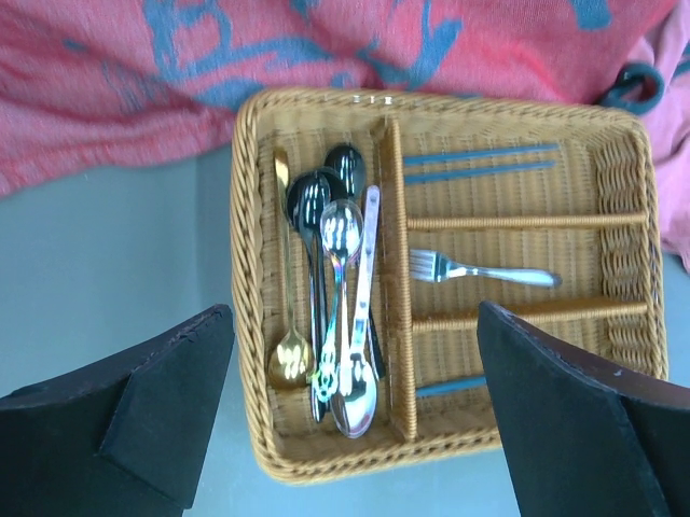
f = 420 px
**Question:** In terms of distance to the camera, which is greater: the silver fork located at (480, 269) or the point at (88, 138)?
**Answer:** the silver fork located at (480, 269)

**Question:** In terms of distance to the camera, which is greater: the dark blue knife located at (453, 386) or the point at (199, 349)?
**Answer:** the dark blue knife located at (453, 386)

**Question:** In terms of distance to the camera, which is greater: the point at (521, 136) or the point at (328, 196)?
**Answer:** the point at (521, 136)

**Question:** In terms of distance to the camera, which is greater: the point at (315, 391) or the point at (530, 181)?
**Answer:** the point at (530, 181)

